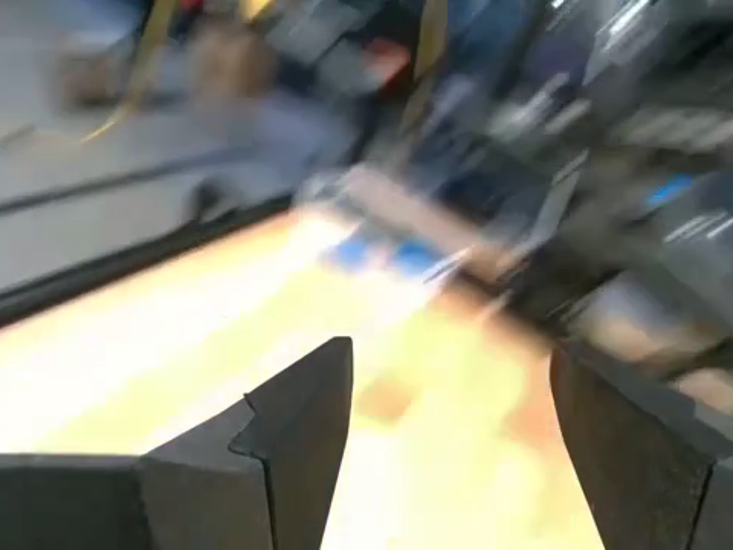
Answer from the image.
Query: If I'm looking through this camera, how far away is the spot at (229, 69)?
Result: About 3.515 m from the camera.
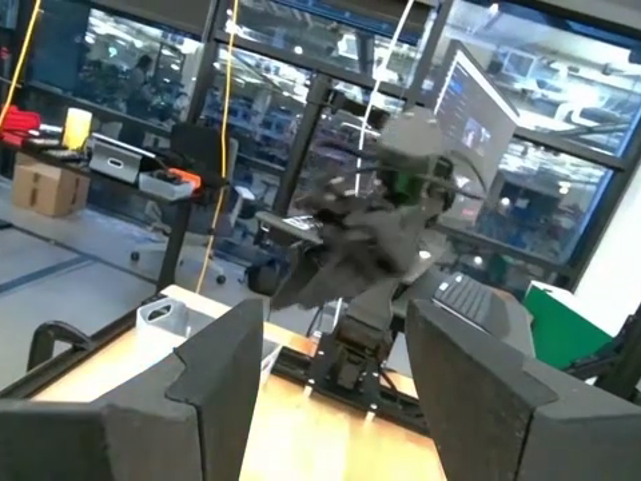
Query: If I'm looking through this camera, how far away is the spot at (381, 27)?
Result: About 3.314 m from the camera.
